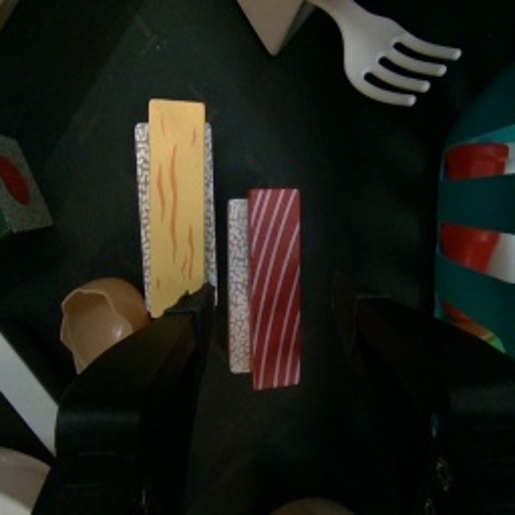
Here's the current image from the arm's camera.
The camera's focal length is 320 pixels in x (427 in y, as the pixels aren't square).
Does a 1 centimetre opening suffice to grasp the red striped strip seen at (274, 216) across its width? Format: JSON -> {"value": false}
